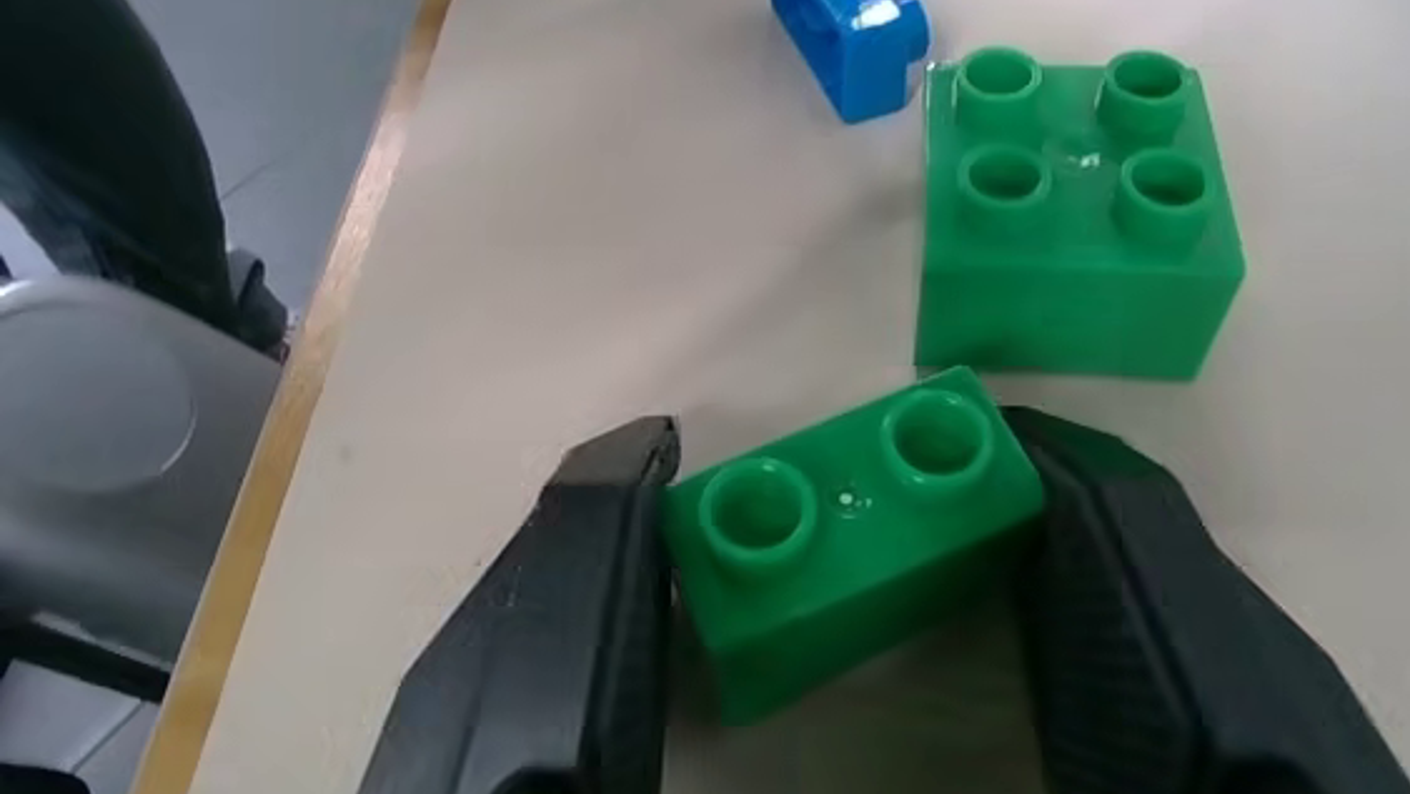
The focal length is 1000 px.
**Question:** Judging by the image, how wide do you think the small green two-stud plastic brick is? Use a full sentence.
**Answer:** Width-wise, the small green two-stud plastic brick comes in at 3.0 centimeters.

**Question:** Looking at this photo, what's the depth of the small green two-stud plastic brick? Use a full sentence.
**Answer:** The depth of the small green two-stud plastic brick is 8.0 centimeters.

